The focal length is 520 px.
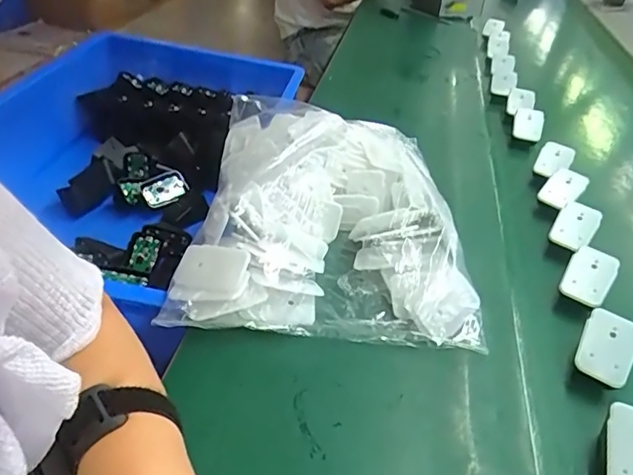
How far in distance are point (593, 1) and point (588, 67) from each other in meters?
0.143

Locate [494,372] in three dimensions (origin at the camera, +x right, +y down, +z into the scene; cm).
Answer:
(15.3, 11.6, 44.0)

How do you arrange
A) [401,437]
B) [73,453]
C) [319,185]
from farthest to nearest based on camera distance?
[319,185] → [401,437] → [73,453]

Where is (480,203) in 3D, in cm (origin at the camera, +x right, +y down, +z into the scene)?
(31.8, -6.7, 99.8)

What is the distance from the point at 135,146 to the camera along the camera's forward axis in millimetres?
810

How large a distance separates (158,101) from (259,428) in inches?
25.11

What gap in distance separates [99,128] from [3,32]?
166.9cm

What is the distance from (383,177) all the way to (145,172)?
39.1 centimetres

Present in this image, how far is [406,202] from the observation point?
1.847 feet

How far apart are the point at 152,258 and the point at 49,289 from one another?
0.395 meters

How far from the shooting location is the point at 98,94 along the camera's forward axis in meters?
0.813

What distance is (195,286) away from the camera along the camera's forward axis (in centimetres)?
46.3

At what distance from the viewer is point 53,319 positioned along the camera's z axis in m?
0.288

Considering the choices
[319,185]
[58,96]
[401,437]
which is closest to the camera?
[401,437]

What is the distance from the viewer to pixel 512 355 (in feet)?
1.451

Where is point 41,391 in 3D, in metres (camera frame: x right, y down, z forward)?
(-0.124, 0.069, 0.233)

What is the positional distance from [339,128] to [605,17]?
92.9 centimetres

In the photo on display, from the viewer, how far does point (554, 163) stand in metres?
0.691

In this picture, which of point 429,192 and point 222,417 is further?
point 429,192

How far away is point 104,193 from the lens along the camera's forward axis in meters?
0.755

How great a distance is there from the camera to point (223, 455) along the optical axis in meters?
0.373

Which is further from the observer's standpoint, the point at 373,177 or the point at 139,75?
the point at 139,75

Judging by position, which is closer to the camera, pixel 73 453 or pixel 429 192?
pixel 73 453
